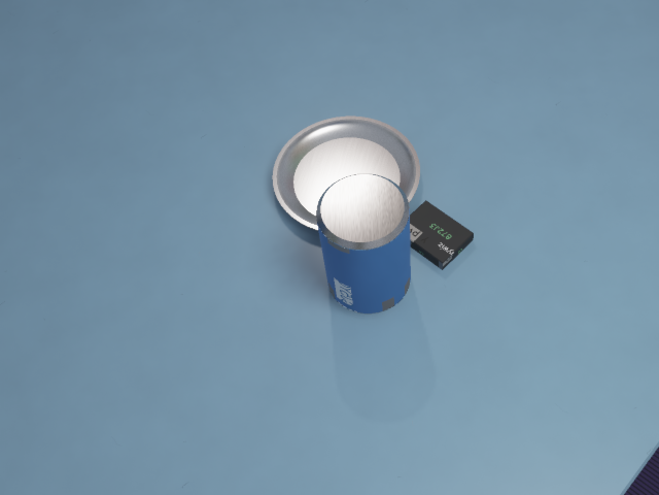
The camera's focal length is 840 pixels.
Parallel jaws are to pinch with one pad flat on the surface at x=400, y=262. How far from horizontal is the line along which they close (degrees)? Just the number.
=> 0
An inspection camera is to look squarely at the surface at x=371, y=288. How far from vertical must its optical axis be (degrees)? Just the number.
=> 90
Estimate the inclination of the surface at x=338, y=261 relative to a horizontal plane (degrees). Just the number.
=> 90
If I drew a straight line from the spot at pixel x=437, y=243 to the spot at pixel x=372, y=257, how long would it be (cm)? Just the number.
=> 12
